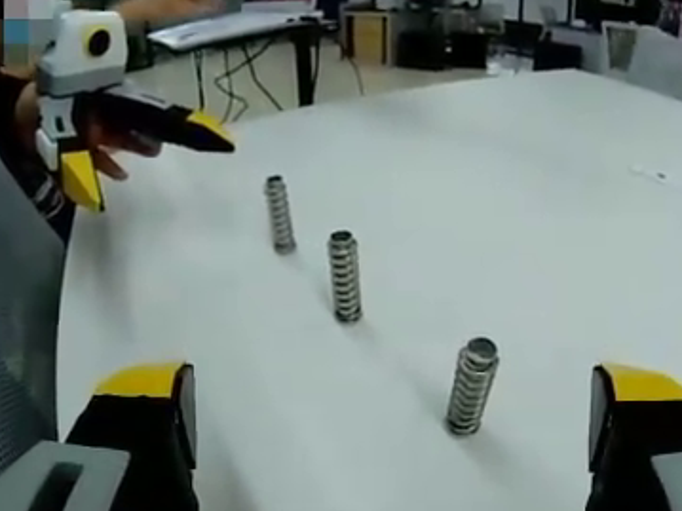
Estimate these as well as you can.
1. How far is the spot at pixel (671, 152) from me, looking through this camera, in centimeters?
I'd say 42.4 centimeters.
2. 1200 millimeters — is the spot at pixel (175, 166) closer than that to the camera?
yes
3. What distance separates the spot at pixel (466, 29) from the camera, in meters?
Roughly 4.294 meters from the viewpoint.
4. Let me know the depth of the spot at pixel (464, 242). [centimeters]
It's about 29.6 centimeters away.
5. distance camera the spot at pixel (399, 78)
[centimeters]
Close to 390.8 centimeters.
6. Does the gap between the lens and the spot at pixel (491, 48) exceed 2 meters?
yes
